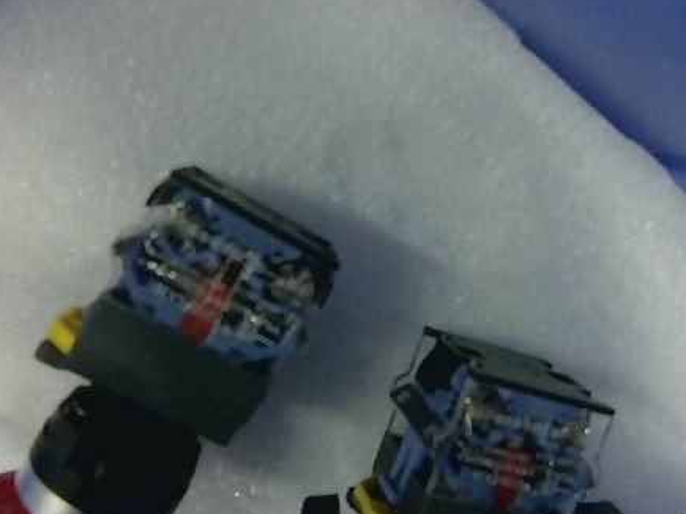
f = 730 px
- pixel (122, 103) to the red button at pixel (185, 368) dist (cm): 5.8
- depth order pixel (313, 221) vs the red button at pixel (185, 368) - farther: pixel (313, 221)
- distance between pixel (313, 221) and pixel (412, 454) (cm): 5.3
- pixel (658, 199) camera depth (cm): 16.0
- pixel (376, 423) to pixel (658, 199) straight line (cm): 8.1
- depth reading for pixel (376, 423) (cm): 16.6
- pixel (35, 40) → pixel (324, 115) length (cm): 5.8
